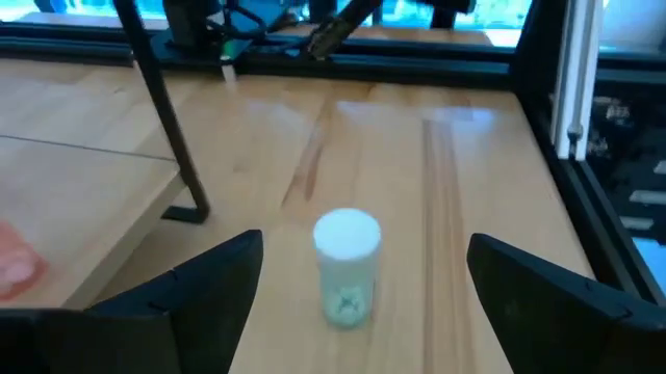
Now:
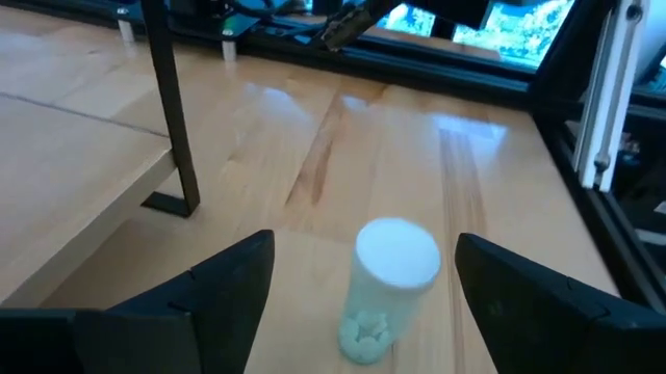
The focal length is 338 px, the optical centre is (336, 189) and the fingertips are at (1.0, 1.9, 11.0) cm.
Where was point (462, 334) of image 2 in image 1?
[432, 298]
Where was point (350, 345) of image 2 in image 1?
[335, 314]
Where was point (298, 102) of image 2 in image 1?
[292, 111]
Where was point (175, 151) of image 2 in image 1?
[183, 171]
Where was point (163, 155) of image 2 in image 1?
[174, 176]
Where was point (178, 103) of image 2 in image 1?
[178, 133]
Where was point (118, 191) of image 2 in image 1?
[139, 209]
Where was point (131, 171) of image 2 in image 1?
[148, 194]
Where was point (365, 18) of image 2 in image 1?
[344, 27]
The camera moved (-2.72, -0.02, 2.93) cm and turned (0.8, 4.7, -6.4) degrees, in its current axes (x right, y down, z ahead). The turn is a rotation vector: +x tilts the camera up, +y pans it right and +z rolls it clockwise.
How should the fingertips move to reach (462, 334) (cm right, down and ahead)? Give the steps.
Same point in image 1: (432, 298)
Lens distortion: small
Corrected for the turn = (432, 298) rotated by (-0.8, -4.7, 6.4) degrees = (390, 310)
Shift in x = 390 - 462 = -72 px
Pixels from centre = 390 - 336 = 54 px
Depth = (focal length * move right - pixels from centre * move ahead) / shift = (338 * (-2.72) - 54 * 2.93) / (-72) = (-919.36 - 158.22) / (-72) = -1077.58 / (-72) = 15.0 cm
Right of the camera = (x - centre x) * depth / focal length = (462 - 336) * 15.0 / 338 = 5.6 cm
Down from the camera = (y - centre y) * depth / focal length = (334 - 189) * 15.0 / 338 = 6.4 cm
Offset = (right, down, depth) - fingertips = (5.6, 6.4, 15.0) - (1.0, 1.9, 11.0) = (4.6, 4.5, 4.0) cm
If I closed now, would that point be between the fingertips? no
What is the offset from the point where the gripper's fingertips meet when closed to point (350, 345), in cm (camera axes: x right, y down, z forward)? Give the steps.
Same point in image 1: (335, 314)
Lens distortion: small
Corrected for the turn = (335, 314) rotated by (-0.8, -4.7, 6.4) degrees = (293, 318)
Shift in x = 293 - 350 = -57 px
Pixels from centre = 293 - 336 = -43 px
Depth = (focal length * move right - pixels from centre * move ahead) / shift = (338 * (-2.72) - (-43) * 2.93) / (-57) = (-919.36 - (-125.99)) / (-57) = -793.37 / (-57) = 13.9 cm
Right of the camera = (x - centre x) * depth / focal length = (350 - 336) * 13.9 / 338 = 0.6 cm
Down from the camera = (y - centre y) * depth / focal length = (345 - 189) * 13.9 / 338 = 6.4 cm
Offset = (right, down, depth) - fingertips = (0.6, 6.4, 13.9) - (1.0, 1.9, 11.0) = (-0.4, 4.5, 2.9) cm
If I closed now, would that point be between the fingertips? no
